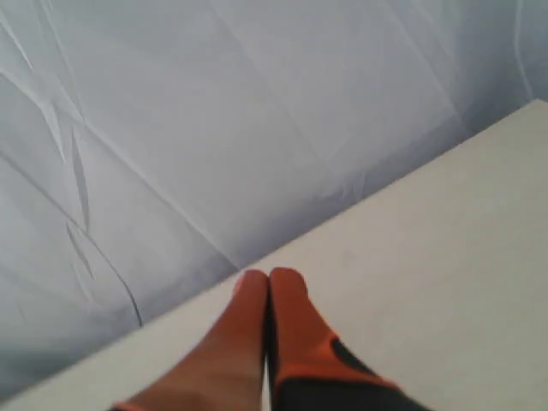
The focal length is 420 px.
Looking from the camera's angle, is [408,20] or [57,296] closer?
[408,20]

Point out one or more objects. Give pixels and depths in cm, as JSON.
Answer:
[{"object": "pale blue cloth", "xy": [258, 103], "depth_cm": 58.9}]

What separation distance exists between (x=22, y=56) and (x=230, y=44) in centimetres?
24.8

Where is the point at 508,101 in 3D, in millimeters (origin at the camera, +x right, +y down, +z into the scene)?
(368, -133, 665)

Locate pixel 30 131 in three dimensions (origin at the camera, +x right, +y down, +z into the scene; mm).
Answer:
(-316, -72, 556)

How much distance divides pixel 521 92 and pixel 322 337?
0.71 meters

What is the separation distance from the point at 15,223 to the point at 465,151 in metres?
0.66

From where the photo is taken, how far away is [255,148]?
62.7 centimetres

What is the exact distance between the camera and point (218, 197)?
0.66 metres

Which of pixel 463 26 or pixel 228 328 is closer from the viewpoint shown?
pixel 228 328

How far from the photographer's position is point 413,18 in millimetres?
570

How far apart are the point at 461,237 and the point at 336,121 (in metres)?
0.24

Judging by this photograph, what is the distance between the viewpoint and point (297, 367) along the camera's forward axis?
2.77 inches

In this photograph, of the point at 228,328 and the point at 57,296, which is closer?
the point at 228,328

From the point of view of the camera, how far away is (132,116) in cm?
56.8

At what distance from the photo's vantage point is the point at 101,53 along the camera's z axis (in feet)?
1.71

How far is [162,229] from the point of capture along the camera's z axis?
677 millimetres

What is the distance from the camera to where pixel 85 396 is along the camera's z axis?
26.91 inches
